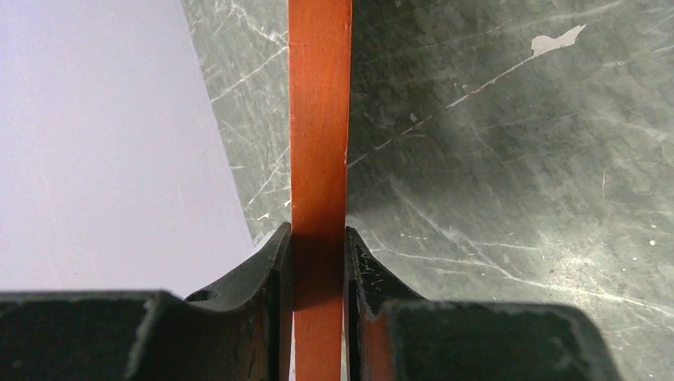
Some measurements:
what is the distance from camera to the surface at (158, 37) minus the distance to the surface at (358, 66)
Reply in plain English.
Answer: Looks like 30.9 cm.
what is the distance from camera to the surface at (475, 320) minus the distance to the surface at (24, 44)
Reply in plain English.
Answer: Looks like -52.2 cm.
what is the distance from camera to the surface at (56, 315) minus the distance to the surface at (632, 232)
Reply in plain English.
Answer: Looks like -19.5 cm.
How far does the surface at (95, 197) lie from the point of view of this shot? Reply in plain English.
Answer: That's 55.2 cm.
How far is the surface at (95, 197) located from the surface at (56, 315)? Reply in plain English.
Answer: About 63.4 cm apart.
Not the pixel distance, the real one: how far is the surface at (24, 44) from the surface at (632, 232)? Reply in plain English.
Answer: ~82.5 cm
